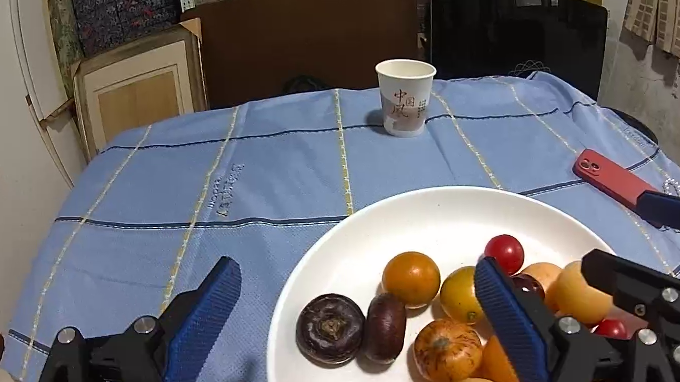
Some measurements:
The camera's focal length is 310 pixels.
Query: Horizontal direction for moving the red phone to the paper cup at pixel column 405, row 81? (left/right)
A. left
B. right
Result: A
Query: Horizontally in the photo, is the path from the fruit at pixel column 447, row 349 to the red phone to the right or to the left?
A. right
B. left
Result: A
Query: Based on the image, is the paper cup less than 10 centimetres across?
A. Yes
B. No
Result: A
